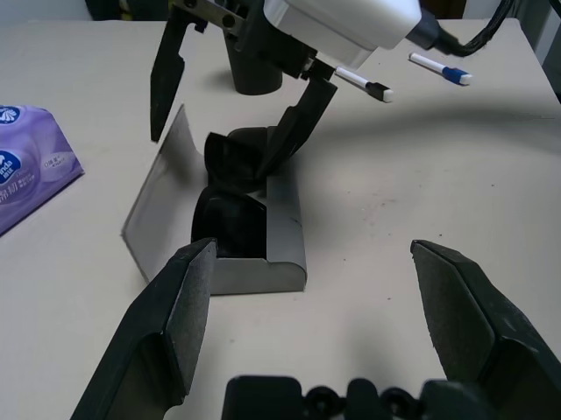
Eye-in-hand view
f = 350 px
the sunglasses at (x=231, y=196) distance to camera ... 21.3 centimetres
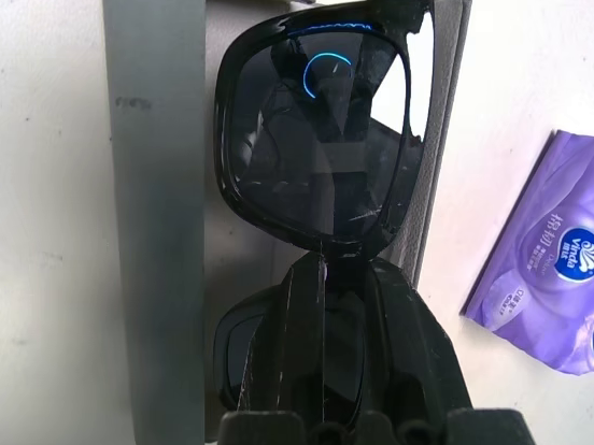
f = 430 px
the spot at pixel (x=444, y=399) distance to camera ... 7.4 centimetres
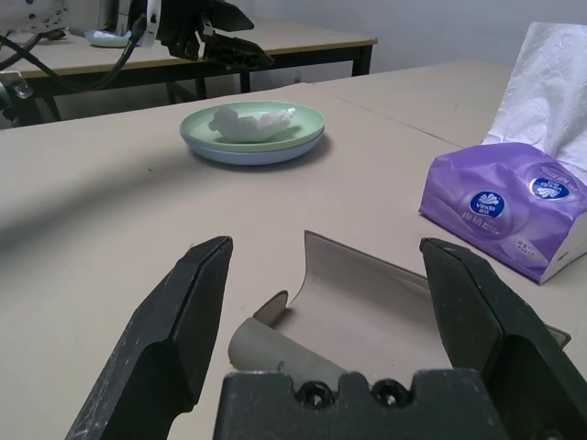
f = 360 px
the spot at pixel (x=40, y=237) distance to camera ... 31.1 centimetres
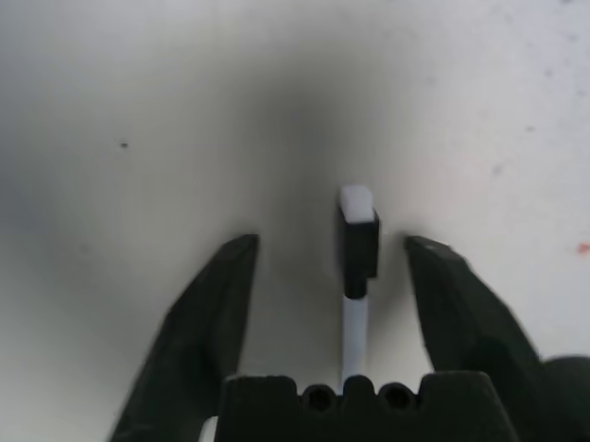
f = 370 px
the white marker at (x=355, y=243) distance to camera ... 11.6 centimetres
